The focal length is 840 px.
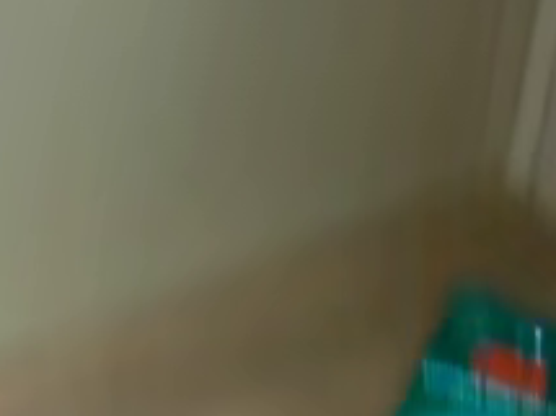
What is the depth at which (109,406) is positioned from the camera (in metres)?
0.722

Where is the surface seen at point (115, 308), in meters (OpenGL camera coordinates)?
(-0.152, -0.093, -0.762)

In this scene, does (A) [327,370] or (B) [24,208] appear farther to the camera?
(A) [327,370]

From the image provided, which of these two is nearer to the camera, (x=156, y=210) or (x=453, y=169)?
(x=156, y=210)

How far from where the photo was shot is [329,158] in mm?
767

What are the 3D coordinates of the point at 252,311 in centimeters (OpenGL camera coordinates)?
(-2.7, -9.9, -80.4)

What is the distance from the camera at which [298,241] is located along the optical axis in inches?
32.06

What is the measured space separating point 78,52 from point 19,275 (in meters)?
0.207

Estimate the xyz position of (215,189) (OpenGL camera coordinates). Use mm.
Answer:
(-55, 15, -728)

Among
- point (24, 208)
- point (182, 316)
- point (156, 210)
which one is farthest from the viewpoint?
point (182, 316)

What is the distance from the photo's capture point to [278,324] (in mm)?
791

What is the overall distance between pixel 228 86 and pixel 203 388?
0.265 m

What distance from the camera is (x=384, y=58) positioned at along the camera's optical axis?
72.4 centimetres

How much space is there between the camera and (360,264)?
2.777 feet

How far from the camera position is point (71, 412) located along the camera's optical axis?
721mm

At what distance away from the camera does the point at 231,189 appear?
2.416 feet

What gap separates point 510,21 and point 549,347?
0.917 feet

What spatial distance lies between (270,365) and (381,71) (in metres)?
0.271

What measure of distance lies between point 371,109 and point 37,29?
306 mm

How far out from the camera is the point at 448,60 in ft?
2.483

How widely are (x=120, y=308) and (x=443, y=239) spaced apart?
1.081 ft

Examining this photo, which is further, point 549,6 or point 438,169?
point 438,169

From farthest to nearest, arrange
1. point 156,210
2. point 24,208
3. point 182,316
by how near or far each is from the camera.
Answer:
point 182,316, point 156,210, point 24,208
